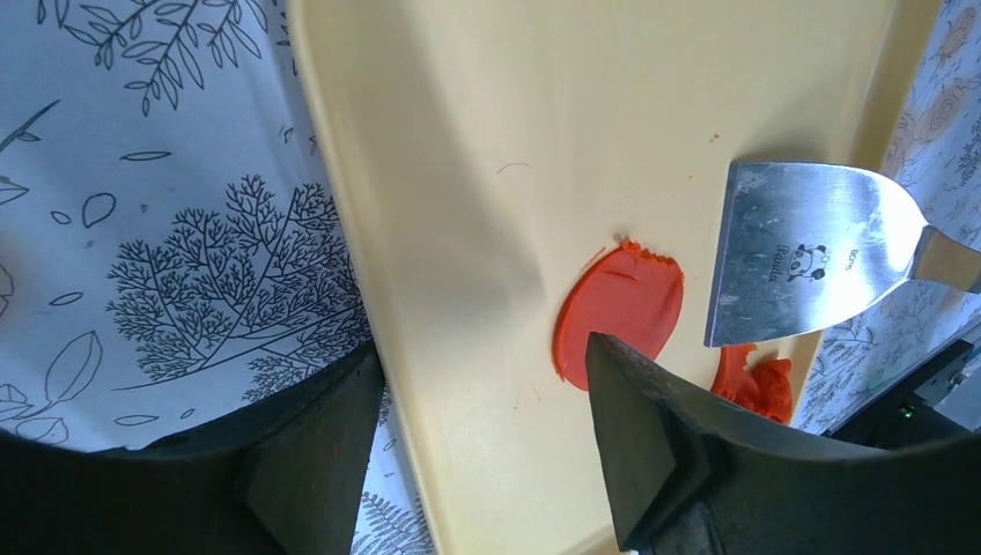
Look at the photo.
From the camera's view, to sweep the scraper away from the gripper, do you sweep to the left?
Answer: No
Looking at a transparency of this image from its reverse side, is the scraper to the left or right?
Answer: Left
